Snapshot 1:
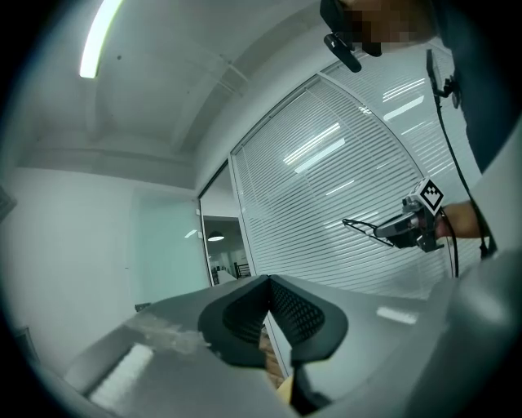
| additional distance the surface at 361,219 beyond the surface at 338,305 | 0.45 m. |
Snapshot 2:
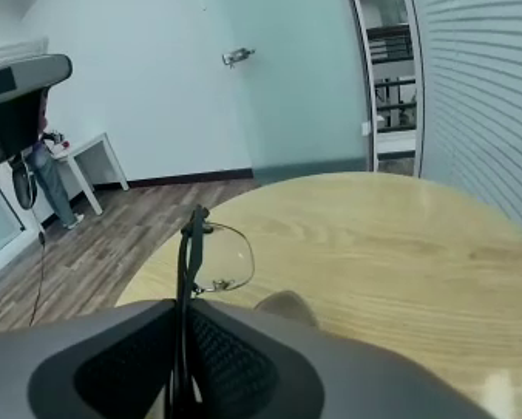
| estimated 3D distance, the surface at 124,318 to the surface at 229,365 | 0.04 m. |
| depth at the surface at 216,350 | 0.09 m. |
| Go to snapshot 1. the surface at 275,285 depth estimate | 0.08 m. |
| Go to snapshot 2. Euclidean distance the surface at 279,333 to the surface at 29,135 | 0.27 m. |
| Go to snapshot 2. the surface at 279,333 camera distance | 0.08 m. |
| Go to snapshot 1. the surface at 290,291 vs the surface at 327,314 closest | The surface at 327,314. |
